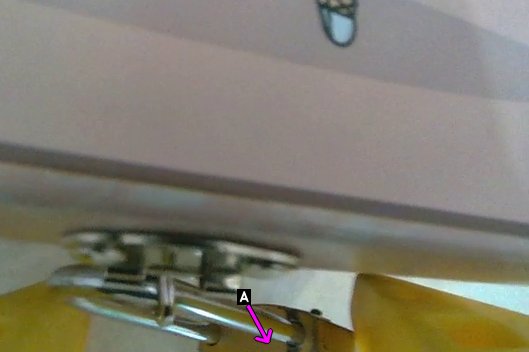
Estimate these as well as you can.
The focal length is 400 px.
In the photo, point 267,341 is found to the right of the gripper.
